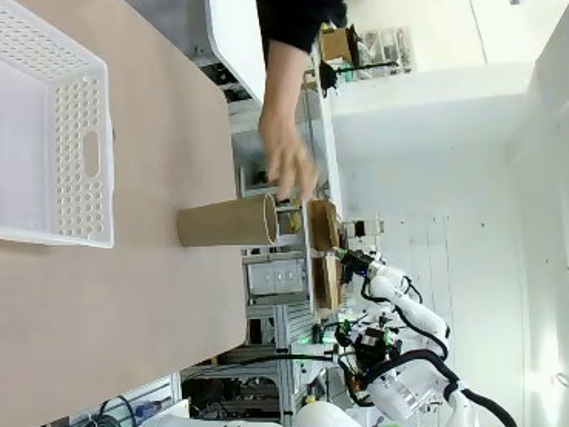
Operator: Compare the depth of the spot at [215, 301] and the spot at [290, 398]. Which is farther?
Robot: Between the spot at [215, 301] and the spot at [290, 398], the greater distance from the camera belongs to the spot at [290, 398].
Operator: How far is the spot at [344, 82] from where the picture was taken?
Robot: The estimated depth of the spot at [344, 82] from the camera is 4.07 metres.
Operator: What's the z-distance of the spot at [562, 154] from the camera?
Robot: The camera is separated from the spot at [562, 154] by 3.26 metres.
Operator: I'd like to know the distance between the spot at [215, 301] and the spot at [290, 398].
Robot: The straight-line distance between the spot at [215, 301] and the spot at [290, 398] is 1.43 metres.
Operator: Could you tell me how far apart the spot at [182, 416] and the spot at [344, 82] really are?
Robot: distance from the spot at [182, 416] to the spot at [344, 82] is roughly 3.36 metres
